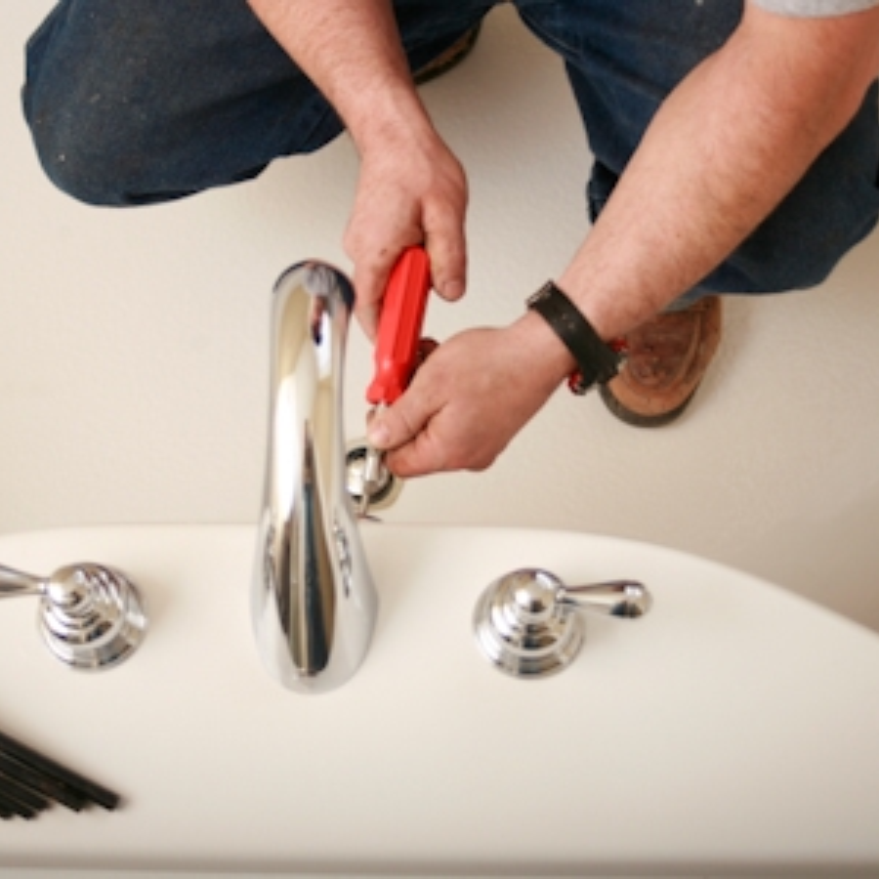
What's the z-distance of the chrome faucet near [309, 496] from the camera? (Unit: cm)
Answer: 72.6 cm
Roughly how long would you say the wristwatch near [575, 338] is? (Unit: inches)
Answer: 2.7 in
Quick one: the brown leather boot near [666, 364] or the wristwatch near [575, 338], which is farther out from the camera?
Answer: The brown leather boot
